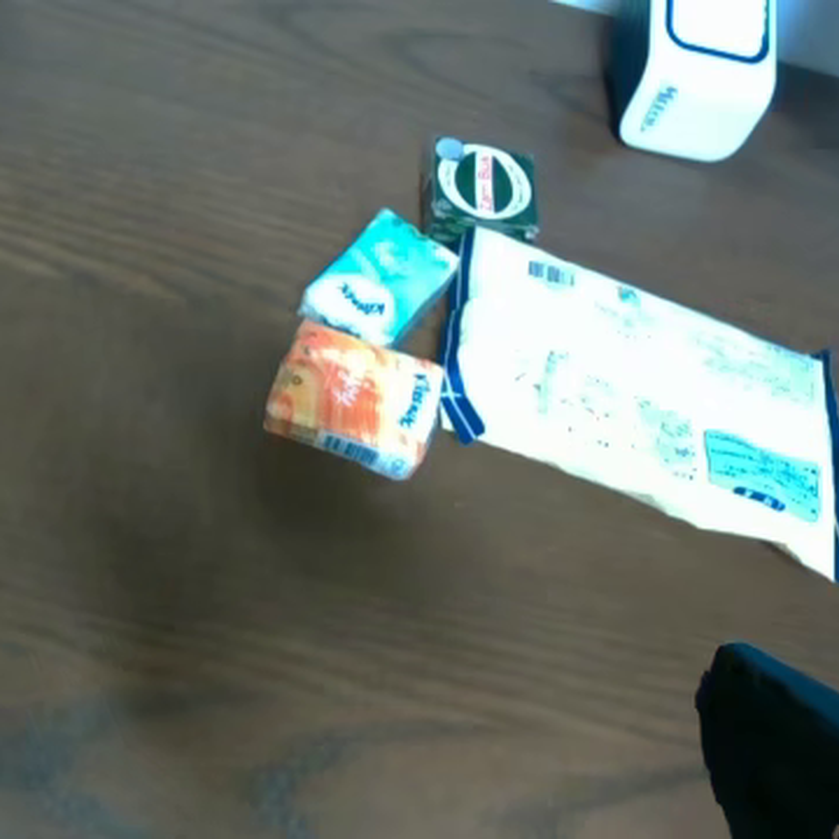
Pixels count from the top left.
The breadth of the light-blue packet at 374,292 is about 48 millimetres.
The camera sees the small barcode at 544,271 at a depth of 383 millimetres.
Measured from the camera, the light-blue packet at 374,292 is 370 millimetres away.
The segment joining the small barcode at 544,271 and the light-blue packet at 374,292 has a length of 89 millimetres.
